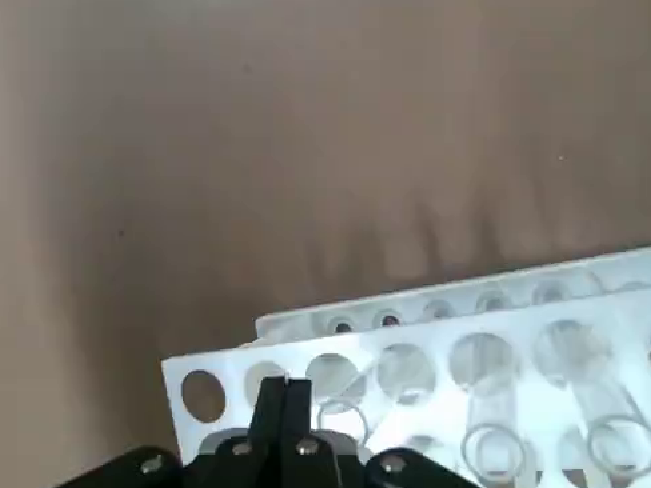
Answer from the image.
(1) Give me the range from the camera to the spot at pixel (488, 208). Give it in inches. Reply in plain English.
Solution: Its depth is about 10 in.
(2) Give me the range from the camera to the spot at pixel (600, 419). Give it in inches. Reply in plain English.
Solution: Its depth is about 7 in.
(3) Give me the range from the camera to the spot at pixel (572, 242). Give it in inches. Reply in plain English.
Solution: Its depth is about 10 in.
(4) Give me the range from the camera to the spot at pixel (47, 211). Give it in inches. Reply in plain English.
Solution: Its depth is about 14 in.
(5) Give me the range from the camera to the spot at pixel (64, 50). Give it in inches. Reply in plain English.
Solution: Its depth is about 14 in.
